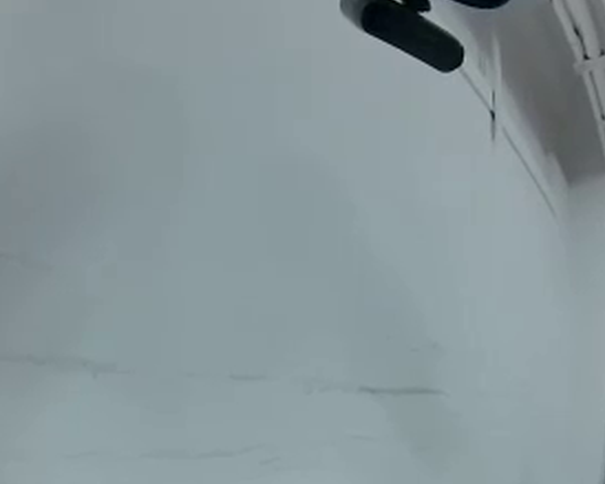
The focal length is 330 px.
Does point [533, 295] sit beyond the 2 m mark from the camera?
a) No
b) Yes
a
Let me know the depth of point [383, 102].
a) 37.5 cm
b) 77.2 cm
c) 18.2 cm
b
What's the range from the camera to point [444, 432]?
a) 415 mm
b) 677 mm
b
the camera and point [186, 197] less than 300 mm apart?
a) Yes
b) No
b
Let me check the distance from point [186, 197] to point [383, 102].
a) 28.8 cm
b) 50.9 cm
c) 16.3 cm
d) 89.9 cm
b
